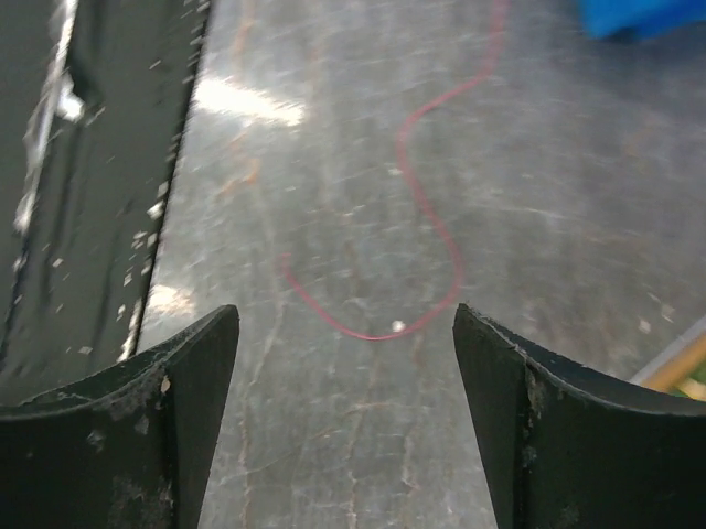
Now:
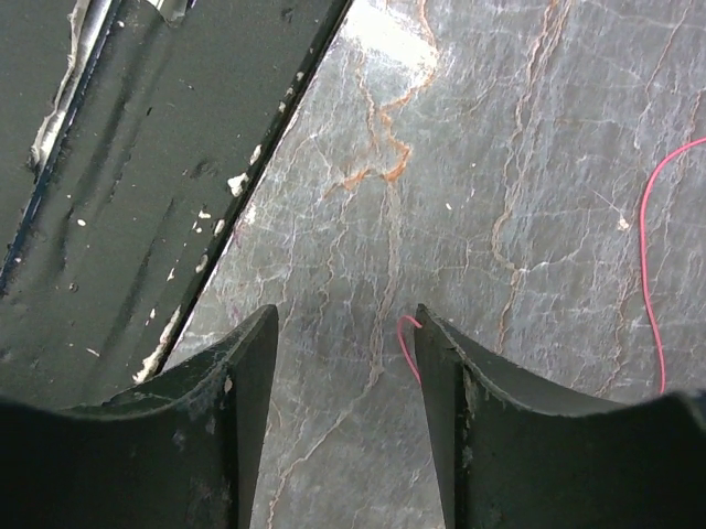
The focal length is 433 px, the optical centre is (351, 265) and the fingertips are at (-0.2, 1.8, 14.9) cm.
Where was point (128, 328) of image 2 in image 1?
[106, 326]
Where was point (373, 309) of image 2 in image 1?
[266, 264]
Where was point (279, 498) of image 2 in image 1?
[246, 417]
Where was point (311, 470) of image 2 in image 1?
[262, 387]
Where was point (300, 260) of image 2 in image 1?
[209, 247]
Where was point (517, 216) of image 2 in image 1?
[333, 183]
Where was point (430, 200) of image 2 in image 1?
[278, 188]
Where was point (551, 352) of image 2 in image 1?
[384, 259]
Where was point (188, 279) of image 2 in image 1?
[138, 280]
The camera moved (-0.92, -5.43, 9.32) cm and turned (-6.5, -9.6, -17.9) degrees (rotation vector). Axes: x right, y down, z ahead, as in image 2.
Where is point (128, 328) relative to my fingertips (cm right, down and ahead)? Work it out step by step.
Same point in image 1: (106, 326)
Lens distortion: small
Corrected for the turn = (106, 326) rotated by (6.5, 9.6, 17.9) degrees = (194, 213)
Disparity in y = 213 - 328 = -115 px
Pixels from centre = 213 - 265 = -52 px
Depth = (focal length × move down - pixels from centre × move ahead) / disparity = (433 × (-5.43) - (-52) × 9.32) / (-115) = (-2351.19 - (-484.64)) / (-115) = -1866.55 / (-115) = 16.2 cm
Right of the camera = (x - centre x) × depth / focal length = (128 - 351) × 16.2 / 433 = -8.3 cm
Down from the camera = (y - centre y) × depth / focal length = (328 - 265) × 16.2 / 433 = 2.4 cm
From the fingertips = (right, down, depth) - fingertips = (-8.3, 2.4, 16.2) - (-0.2, 1.8, 14.9) = (-8.1, 0.6, 1.3) cm
Between the fingers? no
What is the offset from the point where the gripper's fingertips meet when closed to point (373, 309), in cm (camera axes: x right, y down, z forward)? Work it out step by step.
Same point in image 1: (266, 264)
Lens distortion: small
Corrected for the turn = (266, 264) rotated by (6.5, 9.6, 17.9) degrees = (350, 201)
Disparity in y = 201 - 309 = -108 px
Pixels from centre = 201 - 265 = -64 px
Depth = (focal length × move down - pixels from centre × move ahead) / disparity = (433 × (-5.43) - (-64) × 9.32) / (-108) = (-2351.19 - (-596.48)) / (-108) = -1754.71 / (-108) = 16.2 cm
Right of the camera = (x - centre x) × depth / focal length = (373 - 351) × 16.2 / 433 = 0.8 cm
Down from the camera = (y - centre y) × depth / focal length = (309 - 265) × 16.2 / 433 = 1.6 cm
From the fingertips = (right, down, depth) - fingertips = (0.8, 1.6, 16.2) - (-0.2, 1.8, 14.9) = (1.0, -0.2, 1.3) cm
Between the fingers? maybe
